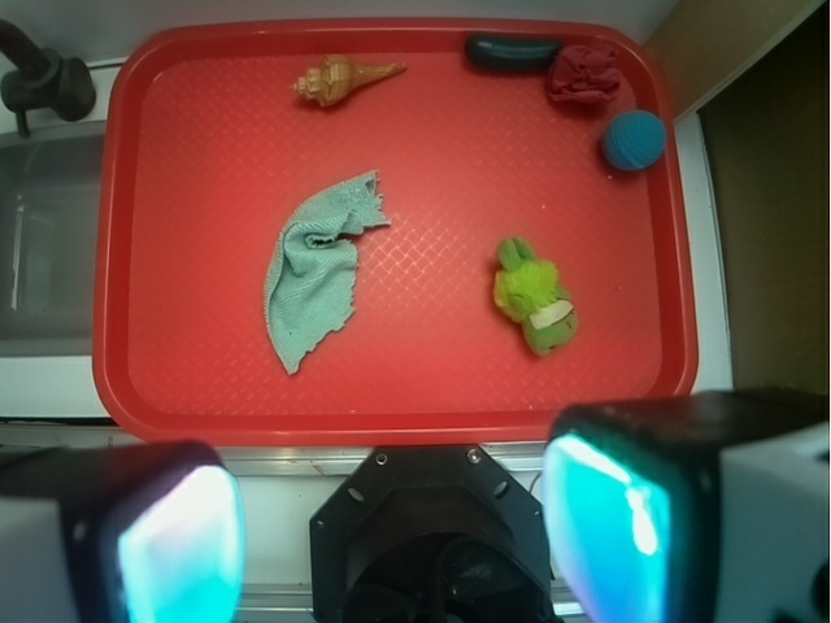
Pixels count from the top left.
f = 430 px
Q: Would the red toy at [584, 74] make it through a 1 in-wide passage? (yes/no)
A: No.
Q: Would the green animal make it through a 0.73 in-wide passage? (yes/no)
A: No.
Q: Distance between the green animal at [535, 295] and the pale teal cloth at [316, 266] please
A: Roughly 5.4 in.
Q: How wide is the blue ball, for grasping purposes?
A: Roughly 1.7 in.
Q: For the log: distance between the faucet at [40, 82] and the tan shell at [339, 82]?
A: Roughly 8.1 in.
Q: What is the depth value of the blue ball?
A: Roughly 11.1 in.
